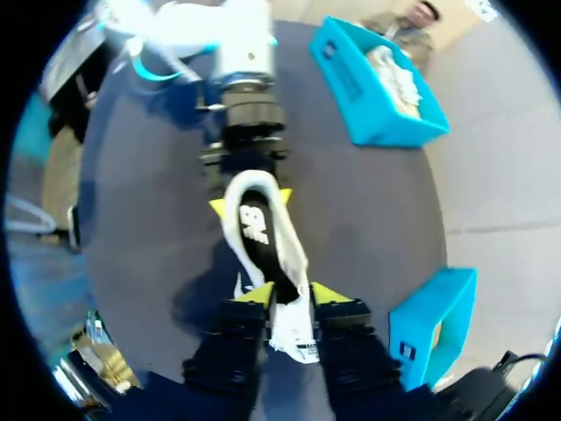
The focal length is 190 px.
The picture puts the raised tongue @ x=297, y=327 at a depth of 237 mm.
The distance between the lens and the spot at x=307, y=225 is 327 mm.
As the crow flies, the black insole @ x=259, y=231 to the spot at x=419, y=251 is 434 mm.
A string stretched from the spot at x=379, y=313 to the raised tongue @ x=297, y=327 would measure 242 mm.
